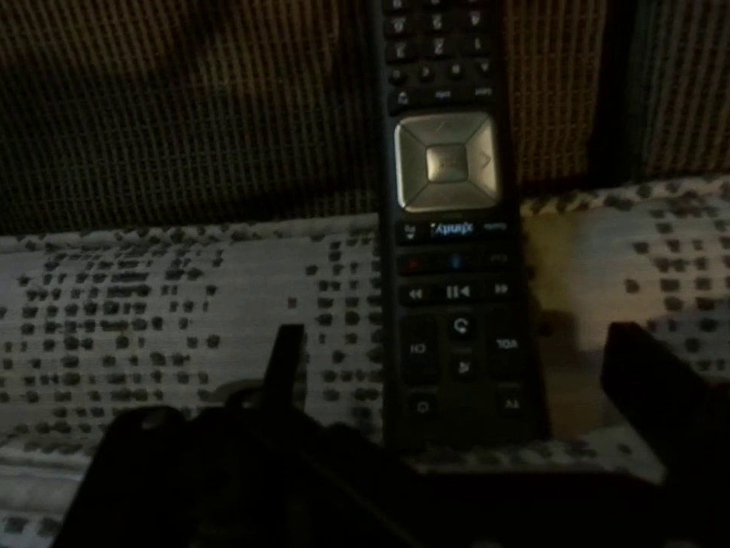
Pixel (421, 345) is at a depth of 16.7 centimetres.
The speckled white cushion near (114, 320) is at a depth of 20.8 centimetres.
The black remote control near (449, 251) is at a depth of 17.3 centimetres.
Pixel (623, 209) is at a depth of 19.6 centimetres.
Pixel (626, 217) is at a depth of 19.3 centimetres.
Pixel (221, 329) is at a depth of 20.1 centimetres.
